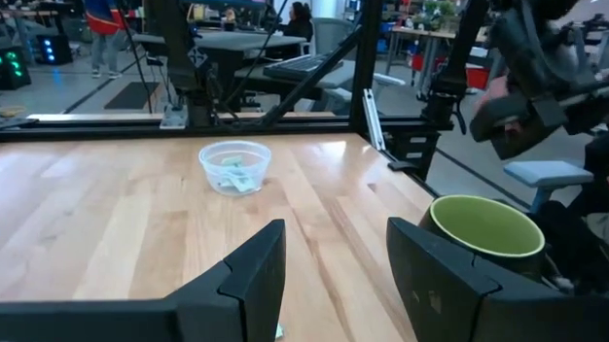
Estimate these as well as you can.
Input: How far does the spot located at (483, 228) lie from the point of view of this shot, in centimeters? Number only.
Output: 29.0
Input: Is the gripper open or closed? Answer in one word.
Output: Open
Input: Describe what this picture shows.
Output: A black gripper reaches over a light wooden table that holds a clear plastic container with small pale pieces inside, with a round green container at the right and a busy workspace in the background.
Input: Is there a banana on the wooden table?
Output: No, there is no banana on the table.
